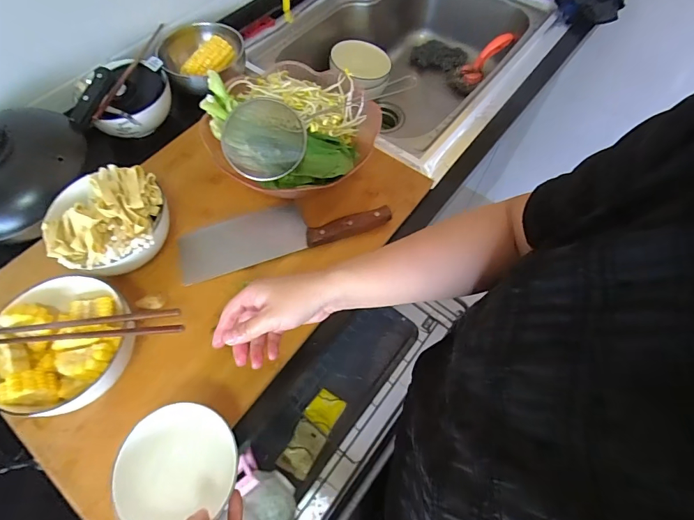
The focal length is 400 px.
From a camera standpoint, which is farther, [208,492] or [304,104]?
[304,104]

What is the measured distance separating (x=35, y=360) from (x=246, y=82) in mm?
448

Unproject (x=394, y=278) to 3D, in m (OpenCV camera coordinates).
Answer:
(0.044, 0.017, 0.388)

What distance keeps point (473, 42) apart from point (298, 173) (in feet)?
2.501

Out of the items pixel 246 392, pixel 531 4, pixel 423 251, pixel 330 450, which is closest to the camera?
pixel 423 251

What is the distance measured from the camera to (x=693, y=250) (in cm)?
19.0

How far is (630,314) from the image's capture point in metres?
0.204

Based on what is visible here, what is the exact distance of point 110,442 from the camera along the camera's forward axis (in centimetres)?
44.2

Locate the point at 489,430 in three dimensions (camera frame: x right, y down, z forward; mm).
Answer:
(76, 91, 228)

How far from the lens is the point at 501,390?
233mm

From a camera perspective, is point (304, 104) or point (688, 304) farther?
point (304, 104)

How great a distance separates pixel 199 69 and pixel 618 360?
0.722 m

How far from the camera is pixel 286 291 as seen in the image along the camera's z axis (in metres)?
0.380

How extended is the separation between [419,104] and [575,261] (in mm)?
909

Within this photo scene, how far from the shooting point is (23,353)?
16.61 inches

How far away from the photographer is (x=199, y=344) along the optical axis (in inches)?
19.50

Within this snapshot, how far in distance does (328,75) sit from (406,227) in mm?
267

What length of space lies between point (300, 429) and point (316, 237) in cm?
40.6

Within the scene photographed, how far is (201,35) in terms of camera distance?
705 mm

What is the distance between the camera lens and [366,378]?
2.626ft

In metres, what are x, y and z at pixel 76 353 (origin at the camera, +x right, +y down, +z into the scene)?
(-0.289, 0.100, 0.423)

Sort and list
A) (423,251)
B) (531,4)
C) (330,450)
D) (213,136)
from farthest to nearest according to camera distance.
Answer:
(531,4) → (330,450) → (213,136) → (423,251)

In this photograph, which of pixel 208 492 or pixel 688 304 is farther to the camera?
pixel 208 492
